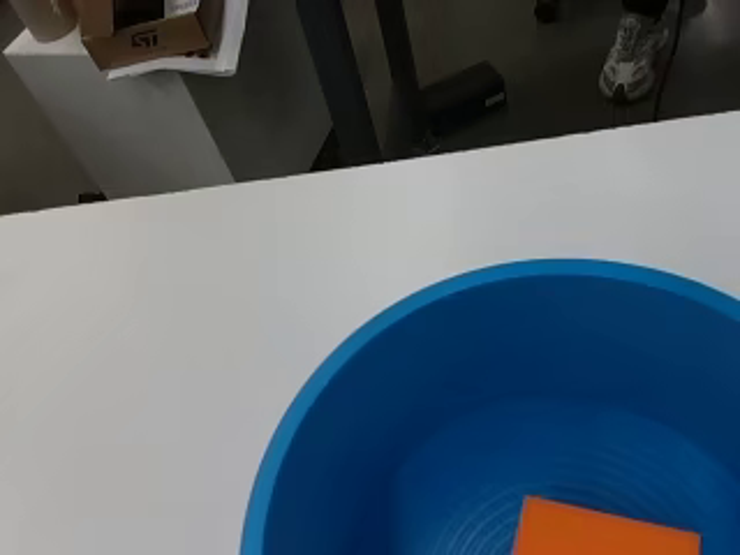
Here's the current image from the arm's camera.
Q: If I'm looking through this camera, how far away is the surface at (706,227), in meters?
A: Roughly 0.343 m
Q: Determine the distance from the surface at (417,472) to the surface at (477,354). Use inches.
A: Roughly 2.4 in
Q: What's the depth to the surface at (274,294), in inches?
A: Roughly 14.8 in
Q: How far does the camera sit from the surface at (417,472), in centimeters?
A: Roughly 28.7 cm
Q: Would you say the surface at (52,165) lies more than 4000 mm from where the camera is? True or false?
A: False
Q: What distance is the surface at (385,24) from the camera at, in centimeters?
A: Roughly 147.1 cm
